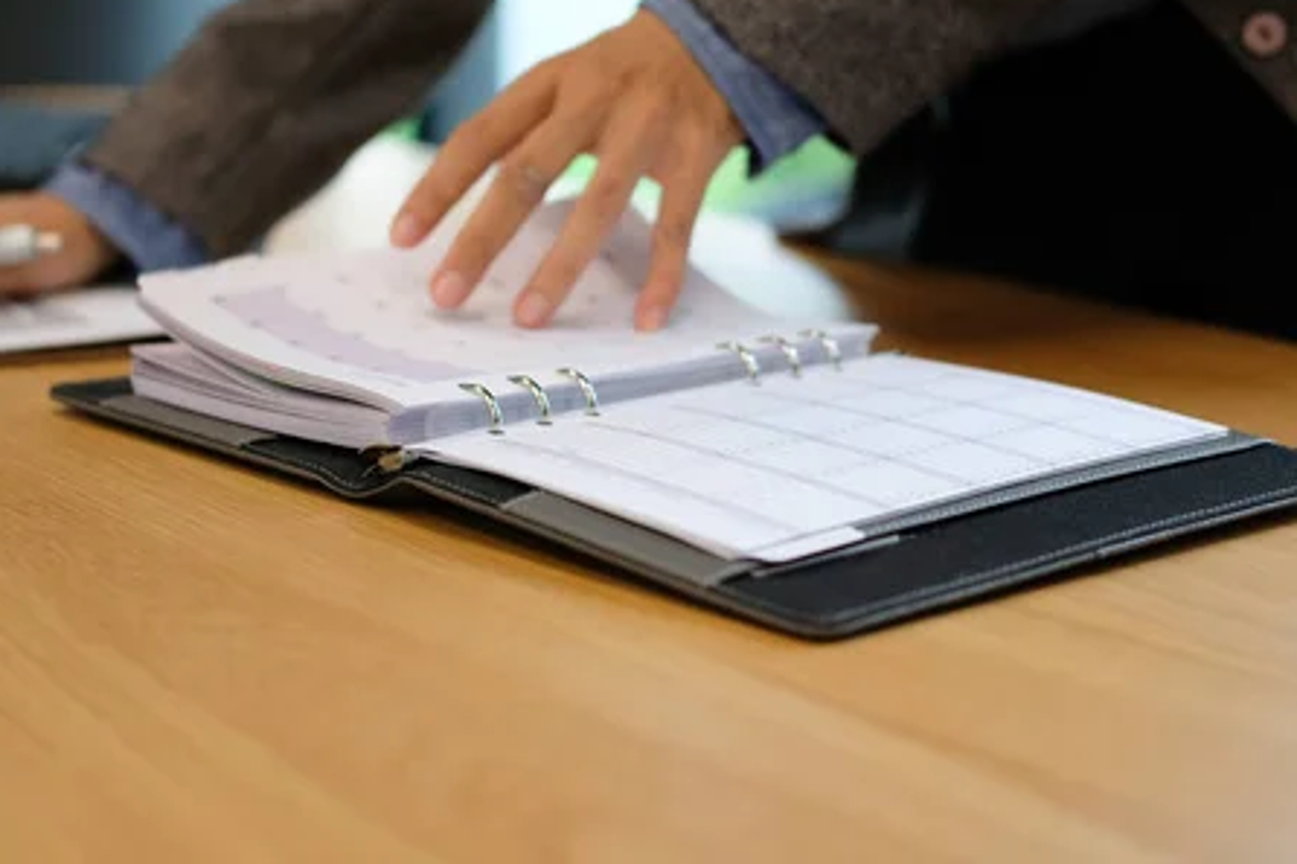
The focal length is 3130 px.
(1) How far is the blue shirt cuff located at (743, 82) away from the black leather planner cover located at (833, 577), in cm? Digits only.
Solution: 29.7
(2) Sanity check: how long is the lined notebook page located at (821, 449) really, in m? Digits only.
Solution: 0.225
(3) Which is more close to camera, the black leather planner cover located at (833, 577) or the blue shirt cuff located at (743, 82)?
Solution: black leather planner cover
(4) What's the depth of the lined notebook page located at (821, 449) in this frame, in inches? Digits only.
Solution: 35.3
